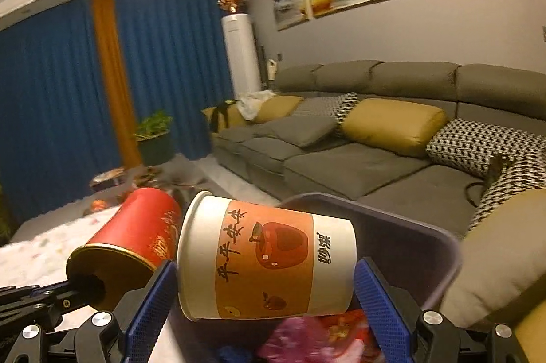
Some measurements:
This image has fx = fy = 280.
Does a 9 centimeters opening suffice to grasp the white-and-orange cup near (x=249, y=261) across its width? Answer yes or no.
yes

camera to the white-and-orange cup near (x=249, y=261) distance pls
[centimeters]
The camera is 11.2 centimeters from the white-and-orange cup near (x=249, y=261).

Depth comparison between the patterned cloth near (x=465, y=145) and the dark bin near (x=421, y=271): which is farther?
The patterned cloth is the more distant one.

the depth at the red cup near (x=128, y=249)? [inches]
That's 5.0 inches.

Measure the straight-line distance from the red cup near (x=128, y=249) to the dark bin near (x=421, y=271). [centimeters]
They're about 24.9 centimeters apart.

